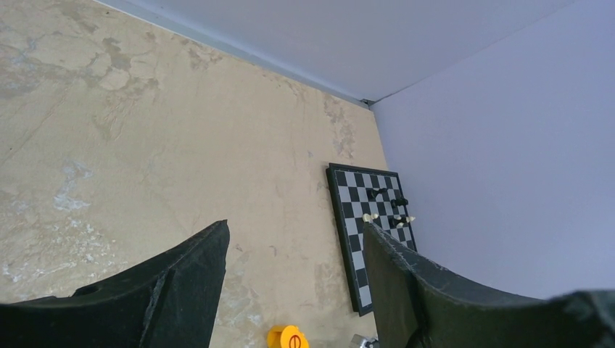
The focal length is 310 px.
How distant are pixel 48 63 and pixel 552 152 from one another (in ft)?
2.993

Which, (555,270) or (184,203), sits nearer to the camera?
(184,203)

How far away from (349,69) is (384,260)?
739 mm

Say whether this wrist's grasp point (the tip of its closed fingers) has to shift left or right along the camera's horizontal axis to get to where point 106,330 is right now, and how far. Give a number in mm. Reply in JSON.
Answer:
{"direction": "left", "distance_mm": 32}

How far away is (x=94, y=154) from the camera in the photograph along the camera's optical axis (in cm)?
36.7

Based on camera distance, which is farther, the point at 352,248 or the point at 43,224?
the point at 352,248

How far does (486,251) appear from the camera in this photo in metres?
0.761

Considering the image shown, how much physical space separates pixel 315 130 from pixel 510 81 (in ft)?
1.626

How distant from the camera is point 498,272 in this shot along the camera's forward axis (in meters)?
0.743

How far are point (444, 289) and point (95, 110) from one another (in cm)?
44.5

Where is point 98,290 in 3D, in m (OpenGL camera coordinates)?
(-0.049, -0.026, -0.071)

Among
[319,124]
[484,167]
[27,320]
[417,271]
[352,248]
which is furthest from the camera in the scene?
[484,167]

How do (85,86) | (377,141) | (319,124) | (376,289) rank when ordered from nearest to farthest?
(376,289), (85,86), (319,124), (377,141)

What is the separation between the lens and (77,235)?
0.332 m

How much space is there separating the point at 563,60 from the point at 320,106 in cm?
55.2

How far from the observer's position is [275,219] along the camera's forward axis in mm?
545

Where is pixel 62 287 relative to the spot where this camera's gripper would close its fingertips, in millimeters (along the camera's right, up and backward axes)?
(-245, -88, -163)

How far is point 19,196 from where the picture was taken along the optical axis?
1.009ft

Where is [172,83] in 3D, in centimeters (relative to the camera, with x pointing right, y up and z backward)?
(-21.4, 14.3, -47.3)

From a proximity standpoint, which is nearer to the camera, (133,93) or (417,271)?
(417,271)

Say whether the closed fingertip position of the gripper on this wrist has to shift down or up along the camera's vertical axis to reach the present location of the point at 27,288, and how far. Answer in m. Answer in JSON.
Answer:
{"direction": "down", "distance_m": 0.082}

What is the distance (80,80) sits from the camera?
0.380 metres

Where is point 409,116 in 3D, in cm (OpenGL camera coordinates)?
(28.6, 17.8, -91.6)

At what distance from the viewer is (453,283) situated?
0.077m

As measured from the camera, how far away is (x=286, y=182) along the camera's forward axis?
23.25 inches

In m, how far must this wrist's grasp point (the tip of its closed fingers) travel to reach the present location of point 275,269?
0.390

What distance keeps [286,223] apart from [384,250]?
1.518 ft
